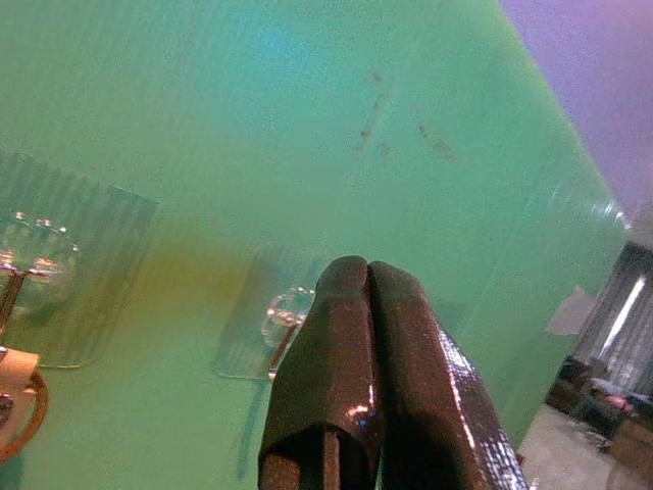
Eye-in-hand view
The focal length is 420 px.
Range to the spot at pixel [223, 323]? Around 159 mm
Guess how far the spot at pixel [347, 169] is from the lens. Around 169 mm
If you measured straight from the spot at pixel [95, 311] to the spot at pixel [146, 241] with a ruler, what would you get? Around 27 mm
How far back from the lens is the spot at pixel [56, 321]? Around 123 mm
